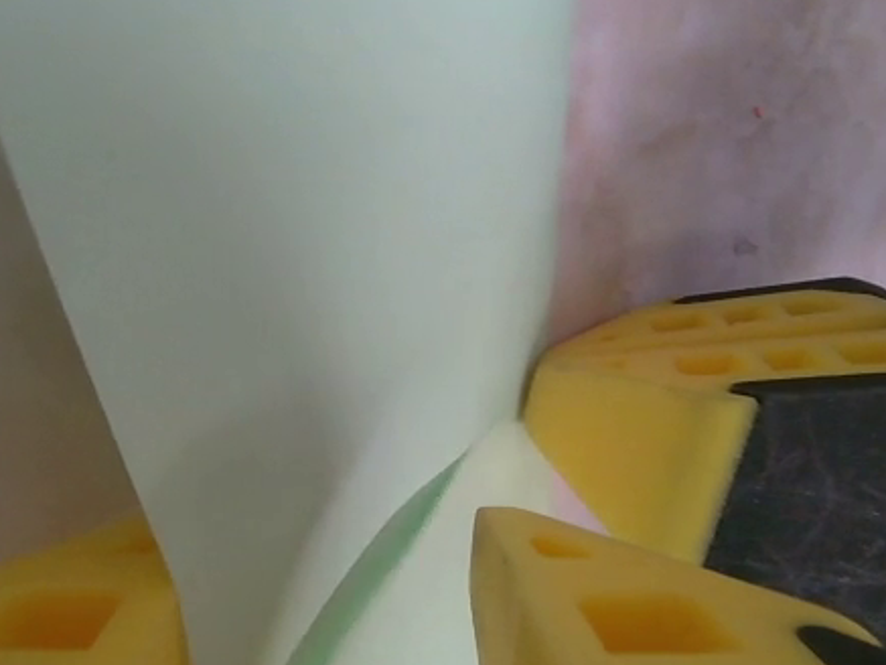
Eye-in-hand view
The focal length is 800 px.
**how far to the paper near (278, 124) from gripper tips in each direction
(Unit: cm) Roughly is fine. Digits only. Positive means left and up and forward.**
1, 4, 2

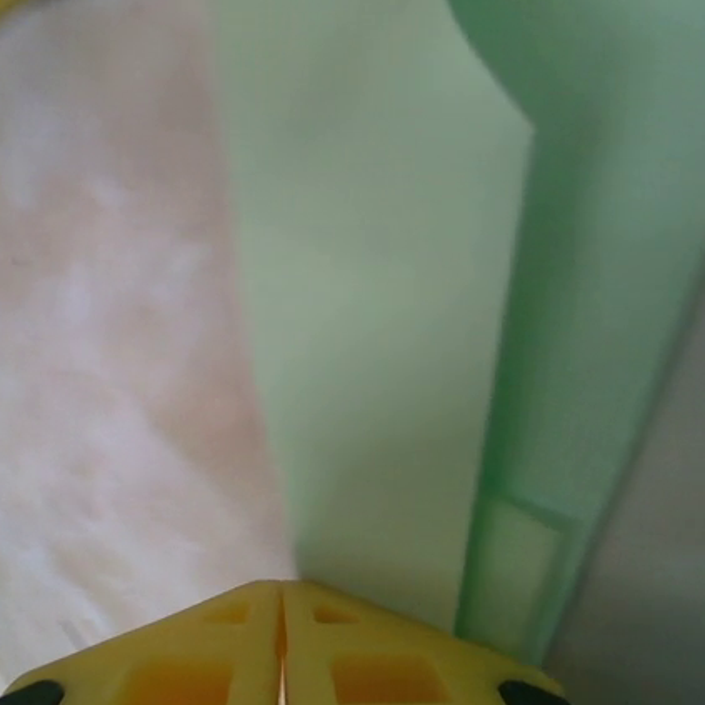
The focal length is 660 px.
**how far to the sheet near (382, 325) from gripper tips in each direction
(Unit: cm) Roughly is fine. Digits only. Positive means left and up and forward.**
-1, 4, 0

